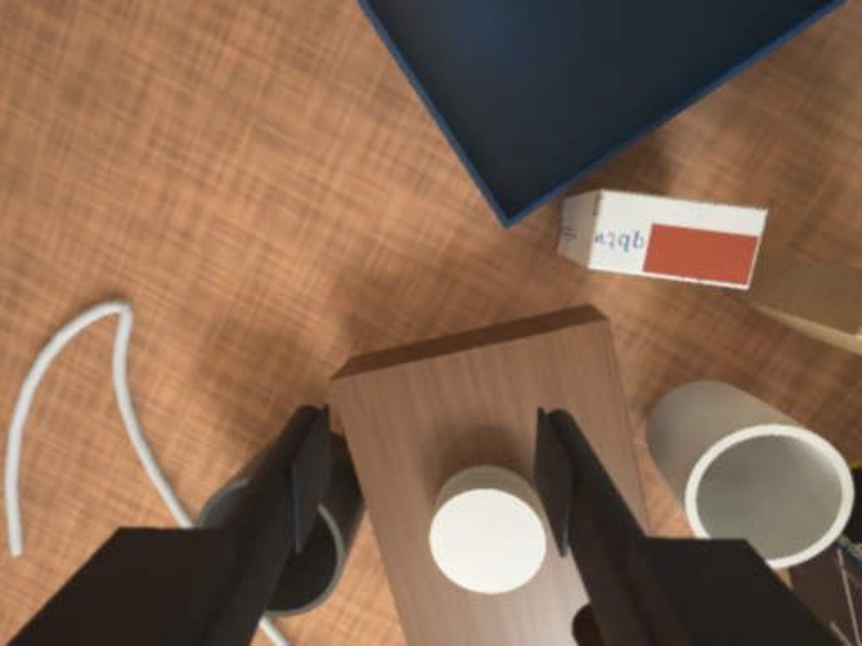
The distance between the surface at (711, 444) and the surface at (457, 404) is 9.8 cm.
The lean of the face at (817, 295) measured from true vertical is 0°.
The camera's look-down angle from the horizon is 77°.
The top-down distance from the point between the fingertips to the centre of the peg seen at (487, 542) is 6.5 cm.
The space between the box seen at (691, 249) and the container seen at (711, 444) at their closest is 5.7 cm.
